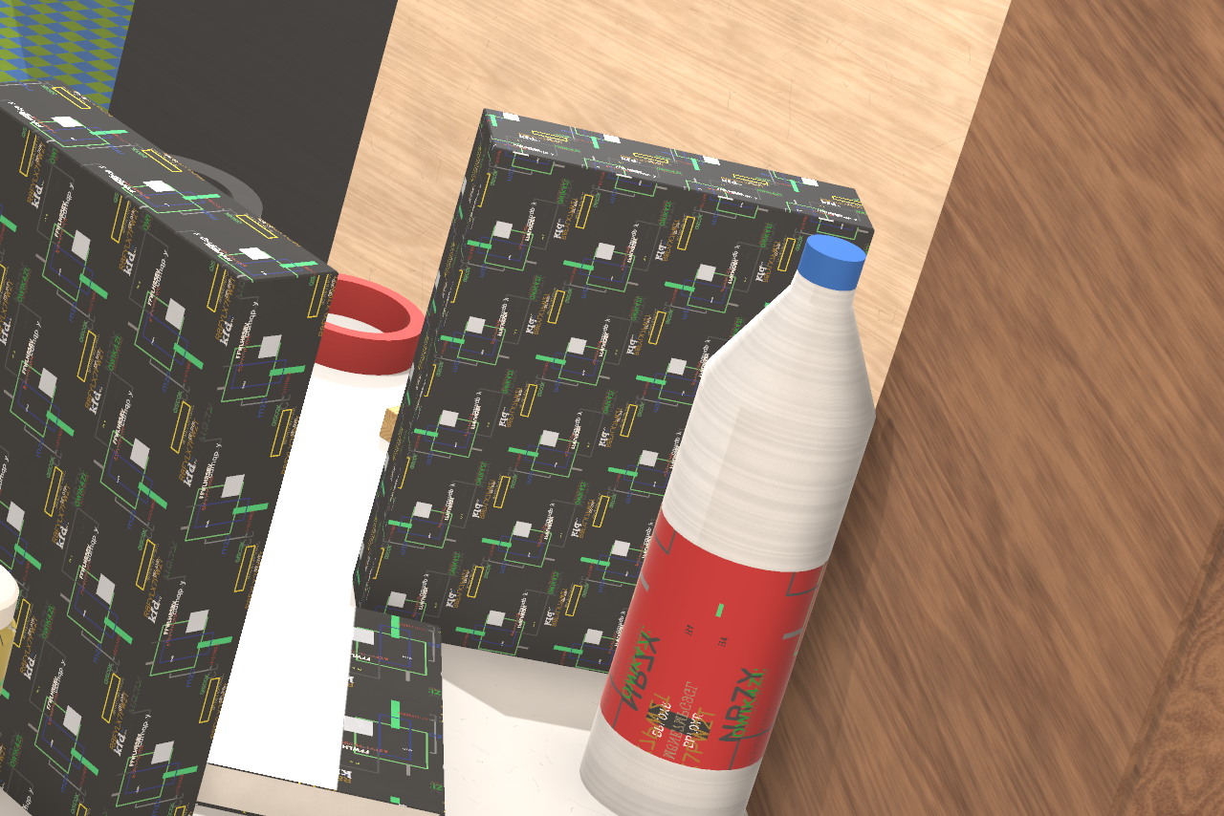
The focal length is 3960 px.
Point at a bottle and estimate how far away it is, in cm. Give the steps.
Position in the image: (737, 552)
Opposite edges: (661, 504), (828, 559)
Apparent span = sqrt((828 - 661)^2 + (559 - 504)^2) = 176 px
True span: about 8.7 cm
Distance = focal length * true span / apparent span = 3960 * 8.7 / 176 = 195.8 cm
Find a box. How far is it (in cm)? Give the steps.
Position in the image: (569, 376)
Opposite edges: (541, 661), (683, 152)
Apparent span = sqrt((683 - 541)^2 + (661 - 152)^2) = 528 px
True span: about 28.8 cm
Distance = focal length * true span / apparent span = 3960 * 28.8 / 528 = 216.0 cm
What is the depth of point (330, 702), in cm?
197.5
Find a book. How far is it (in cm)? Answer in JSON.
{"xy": [329, 714], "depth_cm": 196.4}
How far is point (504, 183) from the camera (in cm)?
201.1
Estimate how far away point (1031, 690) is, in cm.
170.2
